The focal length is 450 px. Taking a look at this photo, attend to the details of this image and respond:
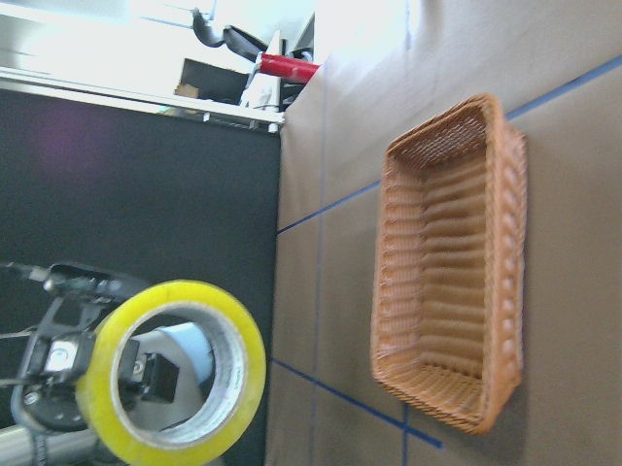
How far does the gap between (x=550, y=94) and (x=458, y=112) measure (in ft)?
0.265

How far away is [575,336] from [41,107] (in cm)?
112.2

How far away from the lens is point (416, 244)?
55.5 centimetres

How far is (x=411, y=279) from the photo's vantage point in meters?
0.546

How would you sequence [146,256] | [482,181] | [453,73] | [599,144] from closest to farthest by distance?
[599,144], [482,181], [453,73], [146,256]

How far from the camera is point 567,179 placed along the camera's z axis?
0.385 metres

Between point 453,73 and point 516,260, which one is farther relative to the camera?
point 453,73

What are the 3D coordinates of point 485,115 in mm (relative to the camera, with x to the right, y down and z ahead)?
(157, -106, 406)

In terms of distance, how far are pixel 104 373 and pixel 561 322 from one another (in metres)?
0.367

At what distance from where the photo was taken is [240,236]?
3.635ft

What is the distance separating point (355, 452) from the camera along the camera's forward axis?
2.282ft

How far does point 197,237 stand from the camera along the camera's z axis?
1.078 metres

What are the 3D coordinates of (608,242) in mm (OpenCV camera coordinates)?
(233, 8, 352)

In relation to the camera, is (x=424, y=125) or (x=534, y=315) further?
(x=424, y=125)

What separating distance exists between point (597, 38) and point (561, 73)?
0.119 ft

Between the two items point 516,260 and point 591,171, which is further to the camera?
point 516,260

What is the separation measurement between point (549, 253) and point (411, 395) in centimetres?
19.9

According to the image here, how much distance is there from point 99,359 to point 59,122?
890 millimetres

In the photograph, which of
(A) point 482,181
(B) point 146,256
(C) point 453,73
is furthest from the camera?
(B) point 146,256

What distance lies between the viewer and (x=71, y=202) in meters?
1.011

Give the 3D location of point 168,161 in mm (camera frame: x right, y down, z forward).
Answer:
(-347, -169, 1086)

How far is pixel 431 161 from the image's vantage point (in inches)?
21.27

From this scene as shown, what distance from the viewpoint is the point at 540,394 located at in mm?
391
